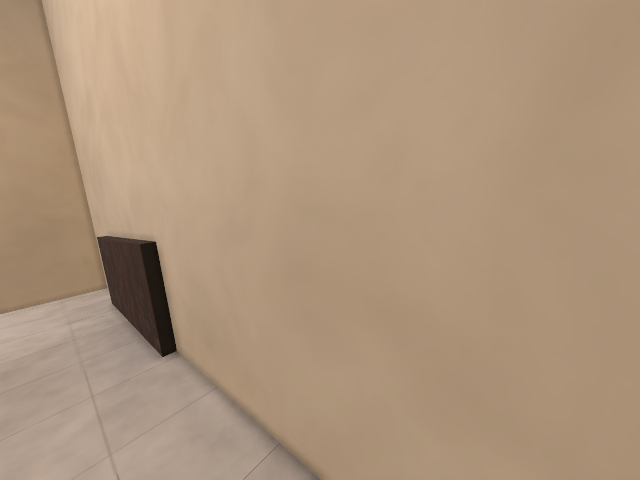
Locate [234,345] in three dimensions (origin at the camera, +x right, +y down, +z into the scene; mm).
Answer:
(-256, 316, 739)

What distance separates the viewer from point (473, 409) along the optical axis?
12.31 inches

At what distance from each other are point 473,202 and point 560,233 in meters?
0.08

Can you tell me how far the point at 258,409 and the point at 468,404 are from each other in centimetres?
60.2

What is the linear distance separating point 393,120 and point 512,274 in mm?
226

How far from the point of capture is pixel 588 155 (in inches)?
8.37

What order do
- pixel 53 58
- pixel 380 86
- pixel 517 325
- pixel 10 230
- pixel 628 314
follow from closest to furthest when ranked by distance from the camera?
pixel 628 314
pixel 517 325
pixel 380 86
pixel 10 230
pixel 53 58

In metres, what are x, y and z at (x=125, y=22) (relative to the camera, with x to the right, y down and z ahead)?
(-0.685, -0.766, 0.870)

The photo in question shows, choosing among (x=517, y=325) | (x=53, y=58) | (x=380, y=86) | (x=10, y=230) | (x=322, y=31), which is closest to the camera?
(x=517, y=325)

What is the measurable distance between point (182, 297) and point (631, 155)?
114.8 cm

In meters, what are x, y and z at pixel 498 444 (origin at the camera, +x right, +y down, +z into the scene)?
(0.217, 0.249, 0.300)

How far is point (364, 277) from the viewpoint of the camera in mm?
387

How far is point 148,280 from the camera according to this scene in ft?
3.48

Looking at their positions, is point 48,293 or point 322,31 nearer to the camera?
point 322,31

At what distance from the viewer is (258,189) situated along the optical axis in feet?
1.74

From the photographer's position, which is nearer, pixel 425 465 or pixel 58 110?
pixel 425 465

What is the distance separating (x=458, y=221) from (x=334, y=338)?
0.969 ft

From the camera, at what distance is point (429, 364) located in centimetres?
34.1

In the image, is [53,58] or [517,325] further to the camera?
[53,58]

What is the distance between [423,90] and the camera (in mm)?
288

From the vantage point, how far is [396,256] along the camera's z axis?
0.35 metres

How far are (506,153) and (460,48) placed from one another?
12.1 centimetres

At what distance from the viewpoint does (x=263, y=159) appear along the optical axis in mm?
500
